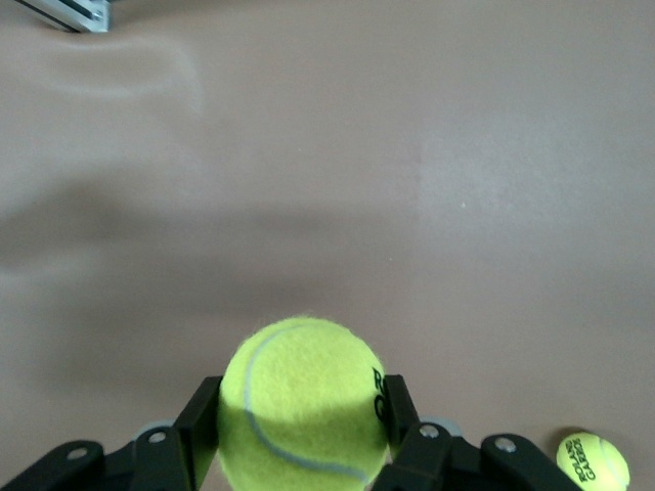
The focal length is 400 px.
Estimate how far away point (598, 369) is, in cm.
46.8
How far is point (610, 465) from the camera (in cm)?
42.8
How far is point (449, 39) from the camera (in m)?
0.452
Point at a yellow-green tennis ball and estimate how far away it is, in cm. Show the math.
Pixel: (301, 399)
Opposite edges: (219, 404), (383, 404)
Size in pixels = 383 - 219 = 164 px
Actual size ≈ 5.7 cm
Depth = focal length * actual size / size in pixels = 400 * 5.7 / 164 = 13.9 cm
